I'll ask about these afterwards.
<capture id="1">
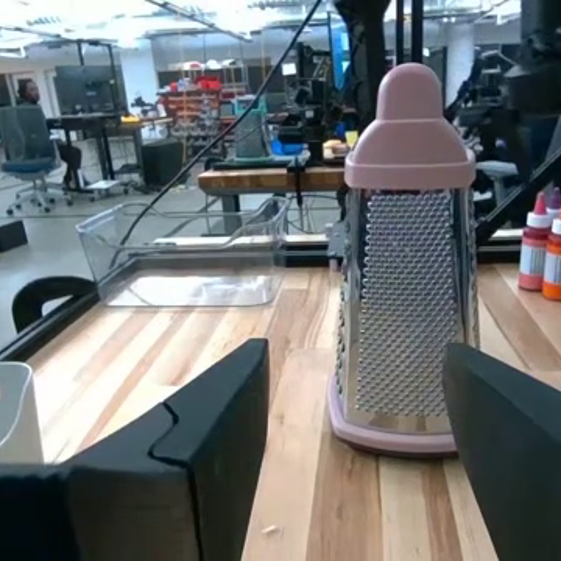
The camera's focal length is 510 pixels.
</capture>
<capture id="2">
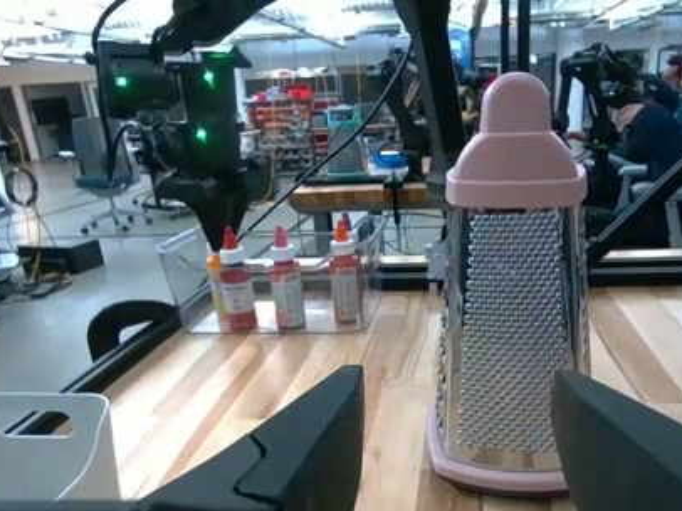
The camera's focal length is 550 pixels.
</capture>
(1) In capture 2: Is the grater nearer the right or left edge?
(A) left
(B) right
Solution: B
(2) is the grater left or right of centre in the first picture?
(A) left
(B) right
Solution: B
